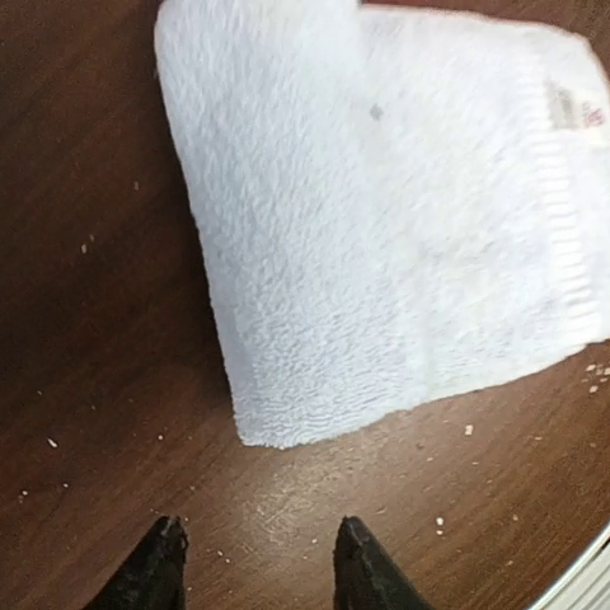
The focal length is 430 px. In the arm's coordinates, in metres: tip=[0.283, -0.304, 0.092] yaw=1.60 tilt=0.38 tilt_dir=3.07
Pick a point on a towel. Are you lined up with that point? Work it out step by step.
Towel: at (413, 200)
Going straight down, the gripper lands at: (249, 433)
Offset right in the image ≈ 0.067 m
Offset up in the image ≈ 0.098 m
Image right, in the arm's axes = (cos(yaw), sin(yaw)) = (cos(1.60), sin(1.60)) = (-0.029, 1.000)
Image up, in the arm's axes = (-sin(yaw), cos(yaw)) = (-1.000, -0.029)
Move = offset right × image right + offset up × image up = 0.067 × (-0.029, 1.000) + 0.098 × (-1.000, -0.029) = (-0.100, 0.064) m
Target = tip + move = (0.283, -0.304) + (-0.100, 0.064) = (0.183, -0.240) m
Length of the move = √((-0.100)² + 0.064²) = 0.119 m
Lined up (within 0.02 m)? 0.119 ≥ 0.02, so no
